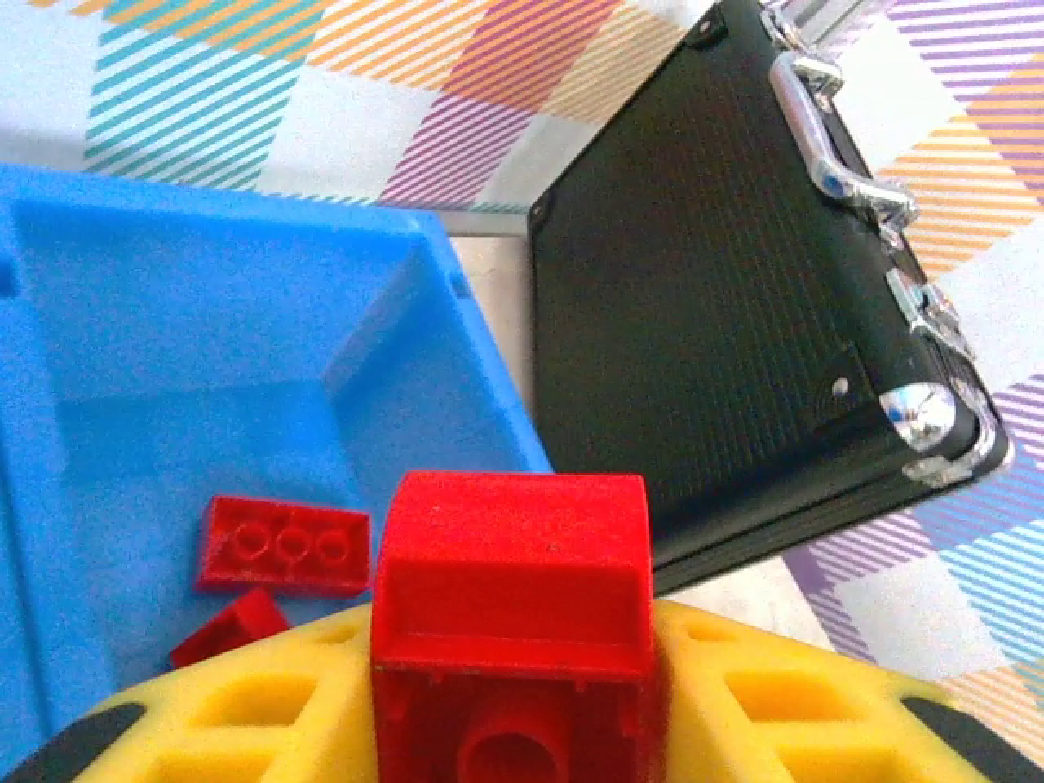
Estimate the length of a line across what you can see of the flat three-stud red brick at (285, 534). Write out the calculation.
True size: about 3.5 cm
Edges: (282, 592), (287, 502)
Size in the image = sqrt((287 - 282)^2 + (592 - 502)^2) = 90 px
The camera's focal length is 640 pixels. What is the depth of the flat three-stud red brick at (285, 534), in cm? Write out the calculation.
Depth = focal length * true size / size in the image = 640 * 3.5 / 90 = 24.9 cm
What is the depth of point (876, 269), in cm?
22.8
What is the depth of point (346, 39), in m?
0.318
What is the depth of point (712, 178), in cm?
31.0
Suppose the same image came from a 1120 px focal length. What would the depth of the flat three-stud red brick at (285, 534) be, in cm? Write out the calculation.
Depth = focal length * true size / size in the image = 1120 * 3.5 / 90 = 43.6 cm
